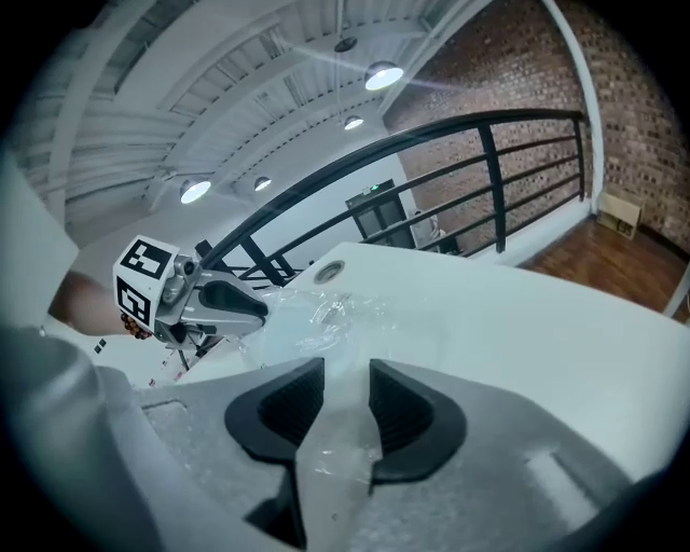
depth excess of point <224, 182> over point <208, 179> - 2.7 ft.
point <342, 383> distance from point <208, 179> - 17.4 ft.
measured depth of point <367, 132> - 13.5 ft.
closer to camera (point <342, 383> vs point <469, 169>) - Point <342, 383>.
3D distance between point <224, 182> and point <375, 132> - 16.2 ft.
closest between point <439, 289> and point <375, 132> - Point <439, 289>.
